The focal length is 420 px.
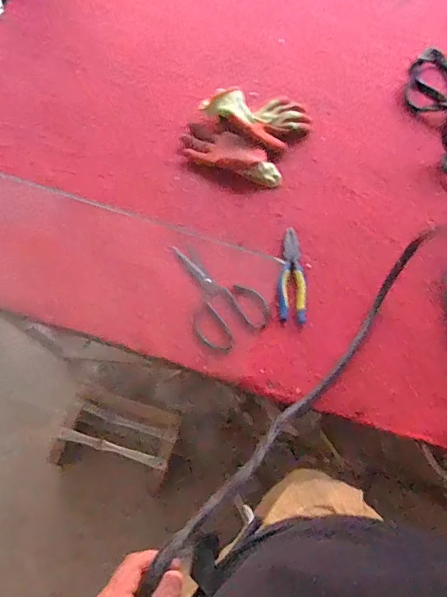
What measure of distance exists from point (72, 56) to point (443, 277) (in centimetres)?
101.4

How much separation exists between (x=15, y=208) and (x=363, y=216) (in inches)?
26.63

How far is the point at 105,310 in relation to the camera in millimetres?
767

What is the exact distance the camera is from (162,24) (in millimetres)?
1122

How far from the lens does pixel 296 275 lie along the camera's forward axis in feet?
2.631

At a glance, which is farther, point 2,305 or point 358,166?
point 358,166

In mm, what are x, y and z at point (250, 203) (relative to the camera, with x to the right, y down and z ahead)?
(55, -193, 867)

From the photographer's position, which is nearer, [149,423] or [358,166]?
[358,166]

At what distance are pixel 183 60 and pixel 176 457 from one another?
3.768 feet

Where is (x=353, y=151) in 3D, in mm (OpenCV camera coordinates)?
(287, -325, 939)

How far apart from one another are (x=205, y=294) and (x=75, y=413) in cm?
85.1

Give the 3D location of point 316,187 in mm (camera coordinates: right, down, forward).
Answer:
(193, -231, 884)

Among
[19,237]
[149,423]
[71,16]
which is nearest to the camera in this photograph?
[19,237]

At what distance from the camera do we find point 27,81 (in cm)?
102.4

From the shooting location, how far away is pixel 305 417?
73.4 cm

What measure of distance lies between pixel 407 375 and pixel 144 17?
3.597 feet

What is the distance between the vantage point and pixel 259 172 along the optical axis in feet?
2.884

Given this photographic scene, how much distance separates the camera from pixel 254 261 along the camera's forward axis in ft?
2.632

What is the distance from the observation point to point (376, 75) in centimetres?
100.9

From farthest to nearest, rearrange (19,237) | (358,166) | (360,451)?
(358,166), (19,237), (360,451)

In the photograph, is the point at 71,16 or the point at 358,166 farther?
the point at 71,16

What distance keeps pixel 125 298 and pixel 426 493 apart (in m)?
0.589

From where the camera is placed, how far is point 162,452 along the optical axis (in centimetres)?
137.9
